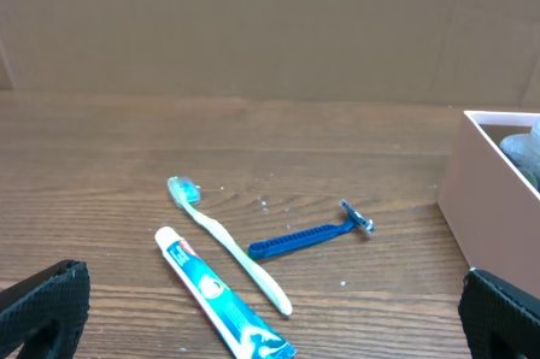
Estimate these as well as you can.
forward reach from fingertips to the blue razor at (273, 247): 7.2 in
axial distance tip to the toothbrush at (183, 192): 10.0 in
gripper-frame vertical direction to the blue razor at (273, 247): down
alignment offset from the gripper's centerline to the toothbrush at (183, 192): left 3.4 in / down 5.4 in
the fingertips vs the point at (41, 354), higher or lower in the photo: higher
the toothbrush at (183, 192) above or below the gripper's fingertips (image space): above
